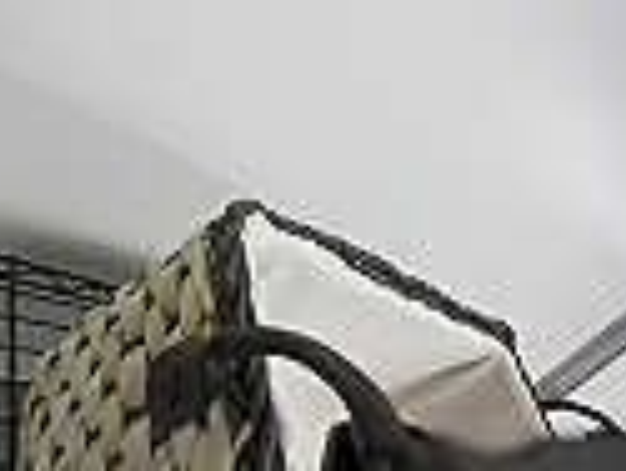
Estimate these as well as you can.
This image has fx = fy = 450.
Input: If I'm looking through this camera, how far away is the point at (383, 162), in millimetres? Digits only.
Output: 589
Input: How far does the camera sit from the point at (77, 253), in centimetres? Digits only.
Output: 46.6
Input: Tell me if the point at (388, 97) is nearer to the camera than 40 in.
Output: Yes
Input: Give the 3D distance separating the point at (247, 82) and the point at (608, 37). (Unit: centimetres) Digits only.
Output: 50.2
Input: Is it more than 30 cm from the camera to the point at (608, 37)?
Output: Yes
